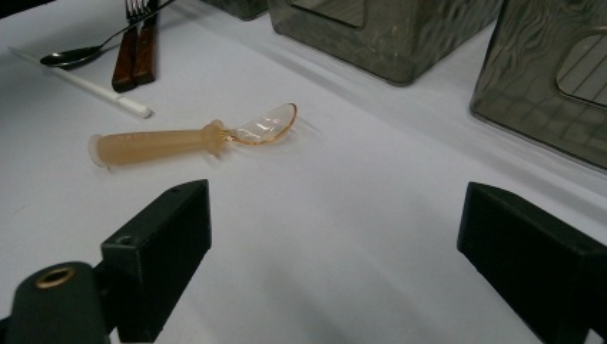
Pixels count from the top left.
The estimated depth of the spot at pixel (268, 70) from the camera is 24.7 centimetres.
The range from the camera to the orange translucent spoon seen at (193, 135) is 19.3 centimetres.
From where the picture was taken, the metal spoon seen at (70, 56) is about 29.4 centimetres away.
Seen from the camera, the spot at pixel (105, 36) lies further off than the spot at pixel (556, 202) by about 18.8 centimetres.
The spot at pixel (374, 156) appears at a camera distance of 17.6 centimetres.
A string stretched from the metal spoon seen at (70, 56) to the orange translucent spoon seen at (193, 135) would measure 20.3 centimetres.
